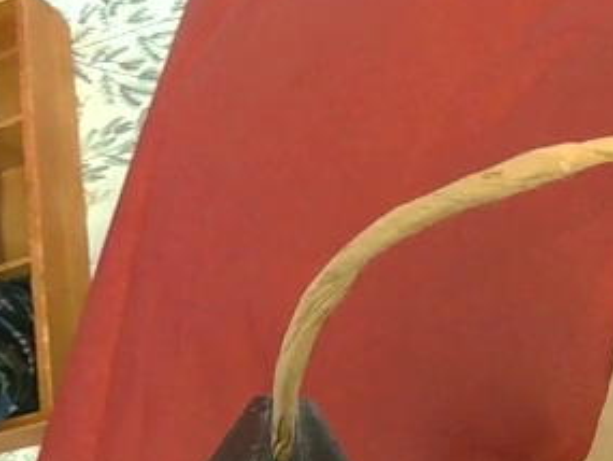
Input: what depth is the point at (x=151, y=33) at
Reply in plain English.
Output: In camera coordinates, the point at (x=151, y=33) has a depth of 0.519 meters.
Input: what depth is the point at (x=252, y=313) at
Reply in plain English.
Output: The depth of the point at (x=252, y=313) is 0.192 meters.
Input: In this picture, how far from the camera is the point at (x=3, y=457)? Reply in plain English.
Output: In this image, the depth of the point at (x=3, y=457) is roughly 0.459 meters.
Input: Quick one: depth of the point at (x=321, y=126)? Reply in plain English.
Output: The camera sees the point at (x=321, y=126) at a depth of 0.200 meters.
